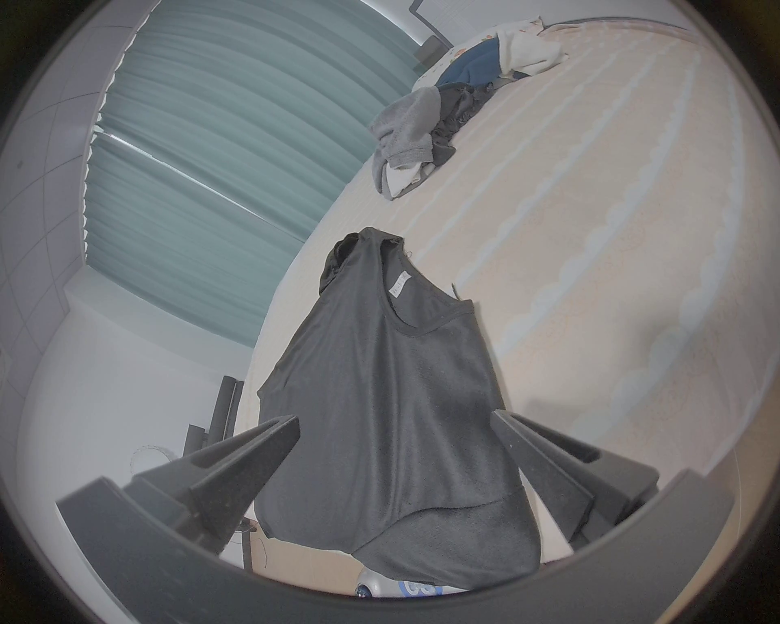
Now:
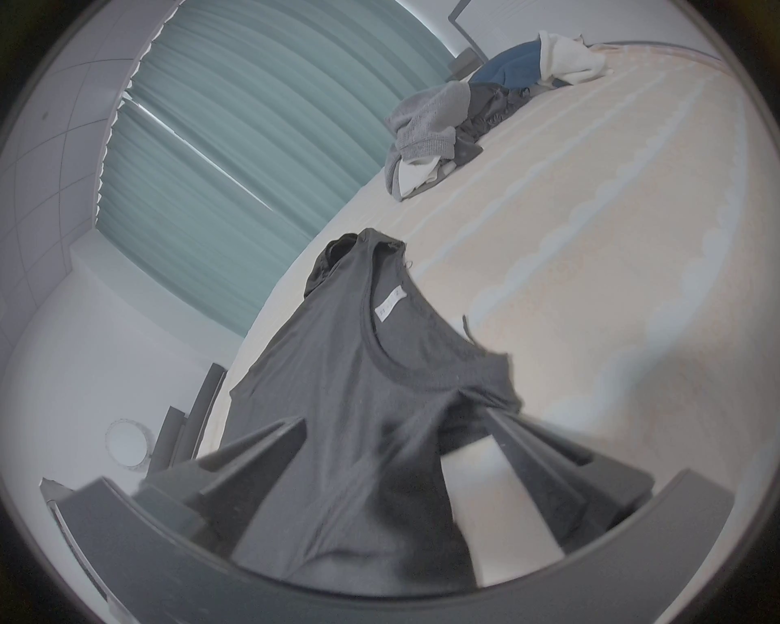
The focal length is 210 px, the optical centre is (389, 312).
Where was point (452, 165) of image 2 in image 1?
[432, 166]
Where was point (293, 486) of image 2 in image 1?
[348, 432]
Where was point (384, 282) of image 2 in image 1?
[392, 269]
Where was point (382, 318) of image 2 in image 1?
[396, 295]
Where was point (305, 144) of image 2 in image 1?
[285, 149]
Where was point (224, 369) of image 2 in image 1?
[237, 380]
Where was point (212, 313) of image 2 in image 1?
[215, 327]
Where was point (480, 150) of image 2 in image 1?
[454, 150]
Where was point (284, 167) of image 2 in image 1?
[267, 175]
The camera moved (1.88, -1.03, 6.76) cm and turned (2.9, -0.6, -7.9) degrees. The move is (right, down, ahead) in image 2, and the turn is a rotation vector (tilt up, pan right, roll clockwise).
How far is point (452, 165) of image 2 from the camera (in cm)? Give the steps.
Match in image 1: (432, 166)
Lens distortion: too large to triangulate
Estimated depth ≈ 26.6 cm
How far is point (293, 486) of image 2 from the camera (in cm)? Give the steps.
Match in image 1: (348, 432)
Lens distortion: too large to triangulate
Estimated depth ≈ 13.2 cm
